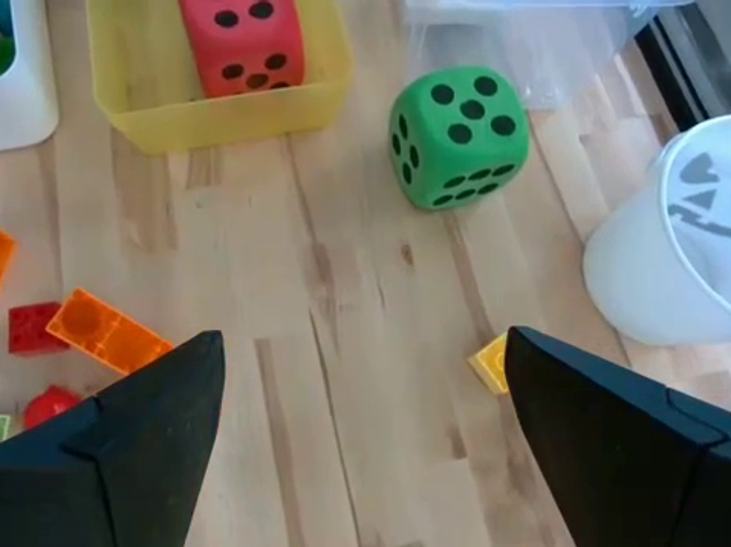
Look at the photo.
**Question:** Imagine arms parked at each side of the frame. Which arm, right or left, would need to stretch more to reach the red block @ (31, 341)?
**Answer:** Right.

**Question:** If a divider were set up midway between the red block @ (31, 341) and the green die @ (459, 124), which compartment would the green die @ (459, 124) end up in, from the camera's view: left or right?
**Answer:** Right.

**Question:** If the red die @ (245, 31) and the green die @ (459, 124) swapped places, which way would the green die @ (459, 124) have to move across the image, left or right?
**Answer:** Left.

**Question:** If you cropped rows off the bottom of the photo one at a time, which of the red block @ (31, 341) or the red die @ (245, 31) would disappear first?
**Answer:** The red block.

